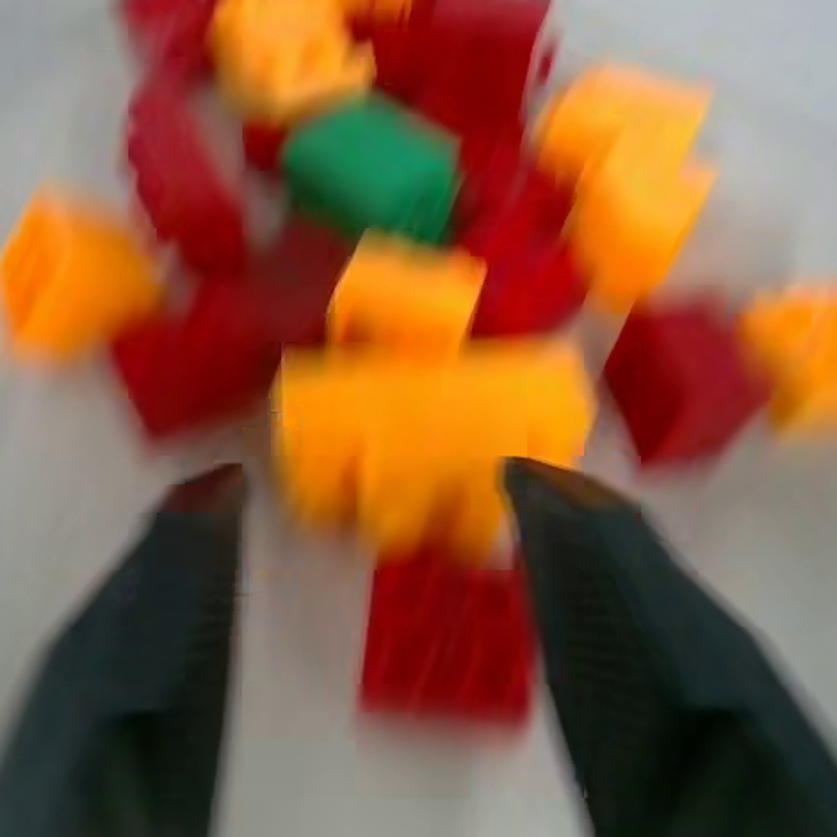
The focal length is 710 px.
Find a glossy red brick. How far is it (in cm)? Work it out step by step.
Position in the image: (449, 641)
Endpoints: (443, 717), (458, 567)
Size in pixels = √((458 - 443)² + (717 - 567)²) = 151 px
Physical size ≈ 2.6 cm
Depth = focal length × physical size / size in pixels = 710 × 2.6 / 151 = 12.2 cm
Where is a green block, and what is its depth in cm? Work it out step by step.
Position in the image: (365, 164)
Endpoints: (281, 156), (458, 175)
Size in pixels = √((458 - 281)² + (175 - 156)²) = 178 px
Physical size ≈ 4.6 cm
Depth = focal length × physical size / size in pixels = 710 × 4.6 / 178 = 18.3 cm
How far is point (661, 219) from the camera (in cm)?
16.6
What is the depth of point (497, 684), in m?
0.115
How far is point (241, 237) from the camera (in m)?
0.177
